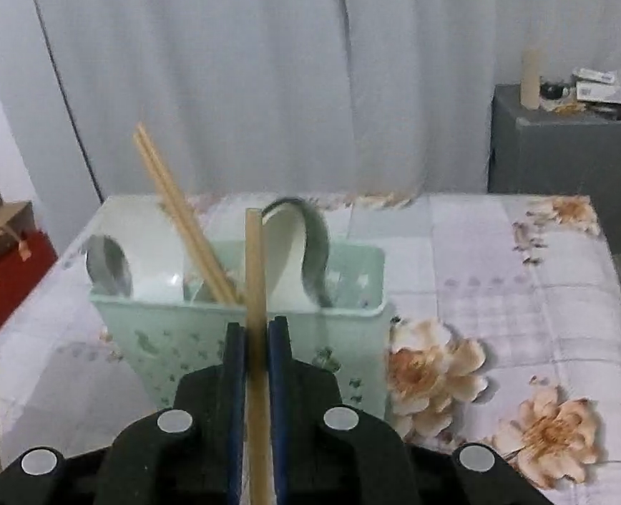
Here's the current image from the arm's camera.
Distance, the point at (314, 2) to the metal spoon at (110, 263)? I need it in inches. Answer in a sentence.
Taking depth into account, the point at (314, 2) and the metal spoon at (110, 263) are 40.5 inches apart.
What's the camera depth reading for the grey cabinet at (587, 170)? I need it in inches. Answer in a sentence.
The distance from the camera to the grey cabinet at (587, 170) is 36.7 inches.
Let me know the depth of the point at (561, 87). I need it in inches. Answer in a sentence.
The distance between the lens and the point at (561, 87) is 40.5 inches.
Distance of the point at (545, 280) from the lens? I need it in inches. Answer in a sentence.
The point at (545, 280) lies at roughly 15.8 inches from the camera.
From where the camera is, is the point at (251, 102) the more distant one compared to the metal spoon at (110, 263)?
yes
nearer the camera? the point at (487, 243) or the point at (314, 2)
Answer in a sentence.
For the point at (487, 243) versus the point at (314, 2), closer to the camera is the point at (487, 243).
